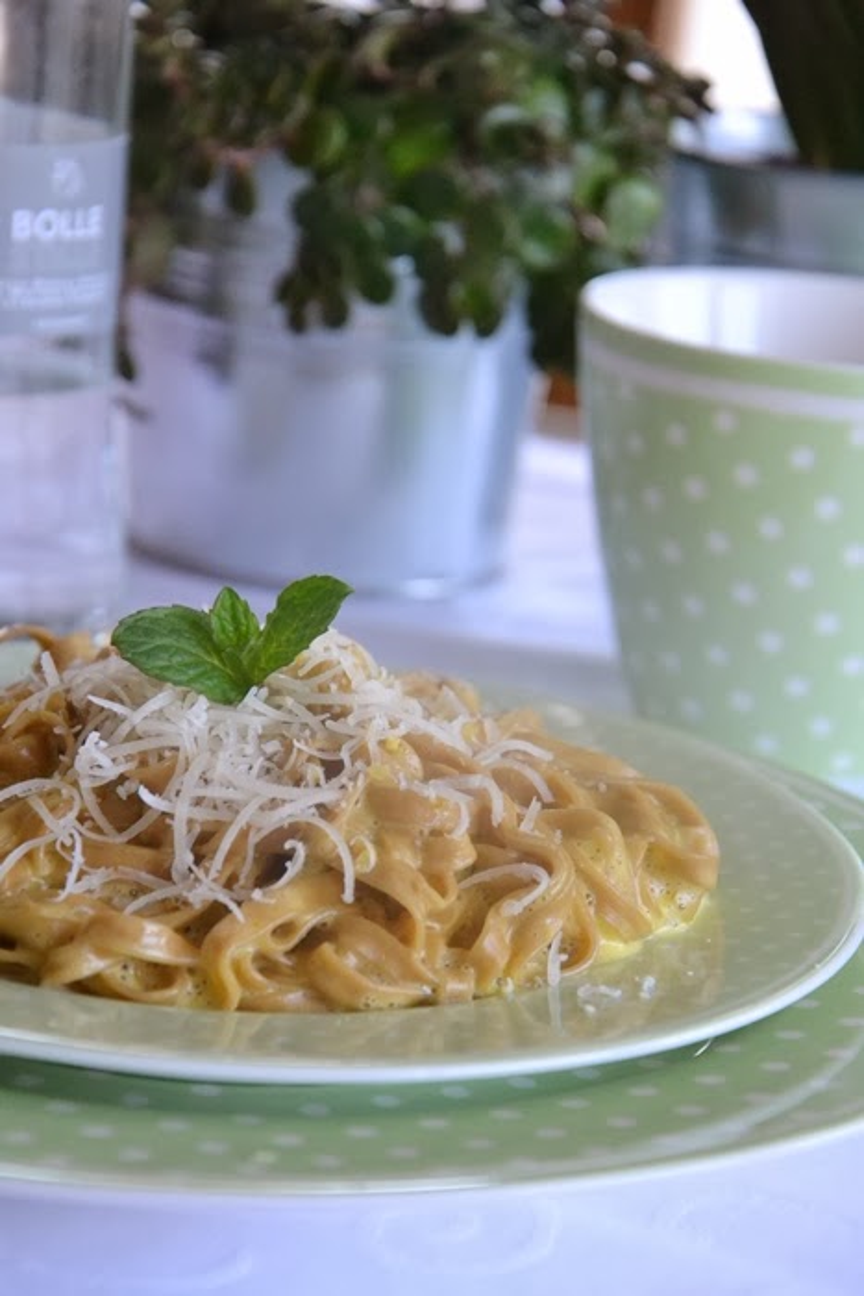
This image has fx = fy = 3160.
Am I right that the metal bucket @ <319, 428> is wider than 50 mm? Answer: Yes
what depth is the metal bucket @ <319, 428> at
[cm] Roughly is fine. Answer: Roughly 105 cm
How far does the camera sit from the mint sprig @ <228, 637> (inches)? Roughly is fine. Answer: Roughly 30 in
